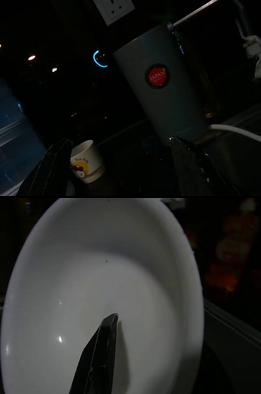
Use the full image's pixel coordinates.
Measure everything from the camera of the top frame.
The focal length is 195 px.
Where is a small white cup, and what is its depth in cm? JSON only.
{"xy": [85, 161], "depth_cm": 47.1}
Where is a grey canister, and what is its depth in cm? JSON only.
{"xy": [164, 90], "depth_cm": 38.7}
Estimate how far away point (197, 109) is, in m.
0.410
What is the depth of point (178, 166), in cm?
9.9
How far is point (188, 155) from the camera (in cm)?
8.8
